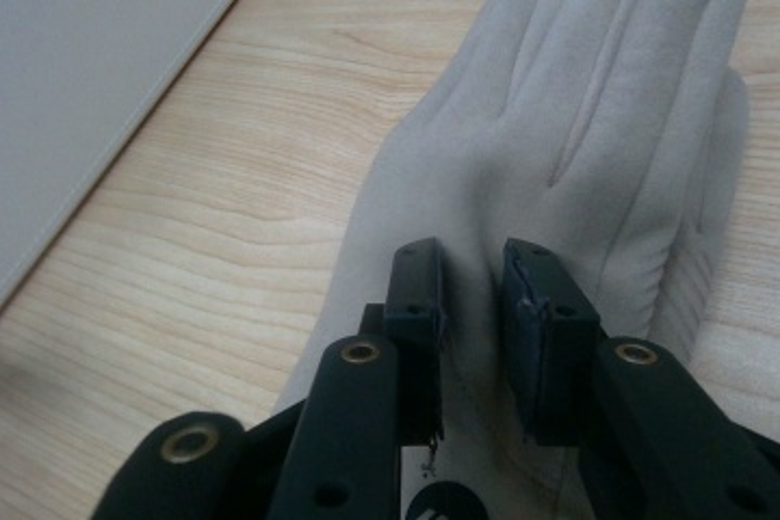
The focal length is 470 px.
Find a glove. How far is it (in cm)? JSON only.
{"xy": [566, 146], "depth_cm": 11.4}
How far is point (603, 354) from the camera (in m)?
0.069
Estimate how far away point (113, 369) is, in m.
0.157
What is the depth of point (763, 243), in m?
0.121
